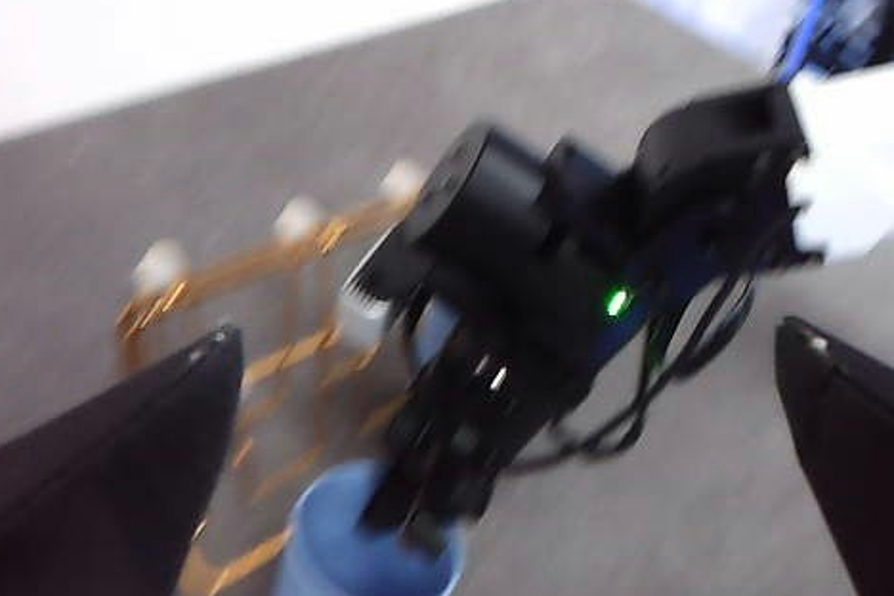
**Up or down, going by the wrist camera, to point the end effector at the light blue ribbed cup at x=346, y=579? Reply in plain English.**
To line up on the light blue ribbed cup at x=346, y=579, the camera view shows the gripper should go down.

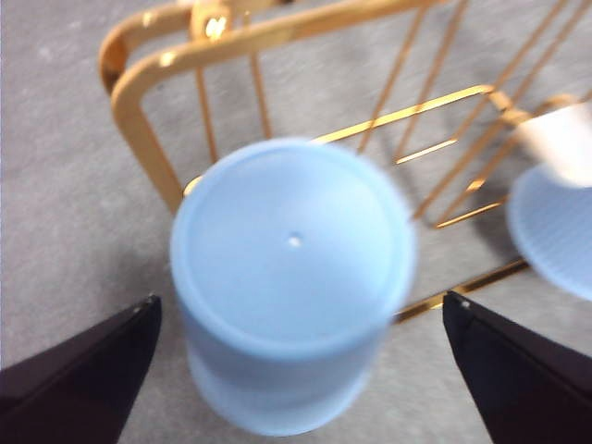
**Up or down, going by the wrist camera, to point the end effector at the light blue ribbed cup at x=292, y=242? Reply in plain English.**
To line up on the light blue ribbed cup at x=292, y=242, the camera view shows the gripper should go up.

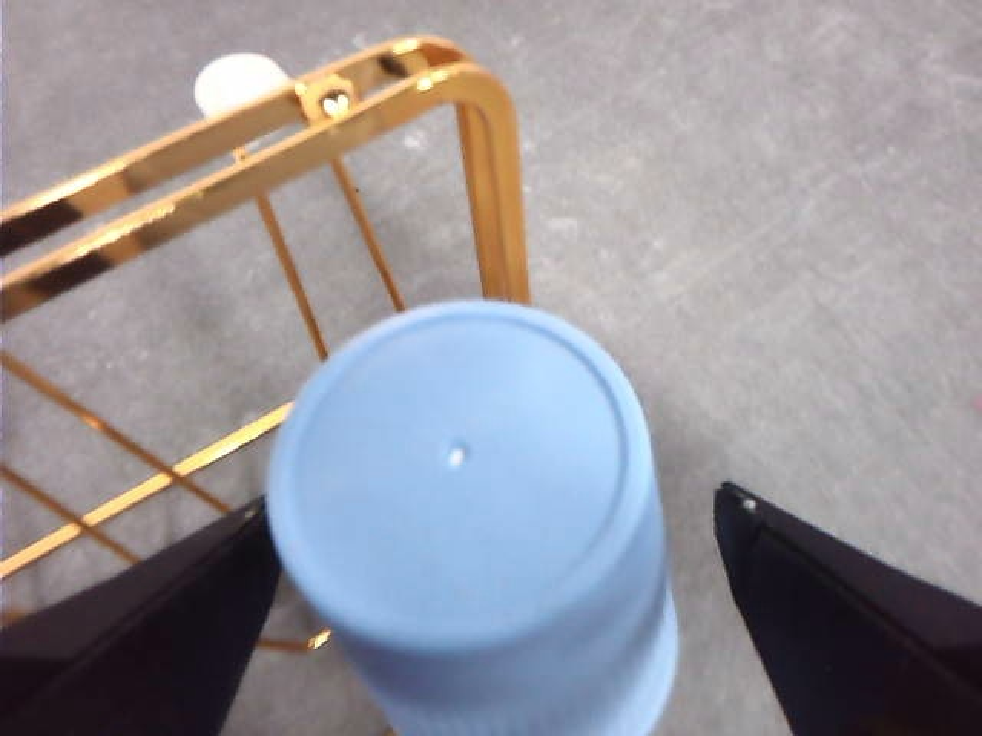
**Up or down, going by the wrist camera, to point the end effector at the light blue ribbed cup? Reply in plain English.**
To line up on the light blue ribbed cup, the camera view shows the gripper should go up.

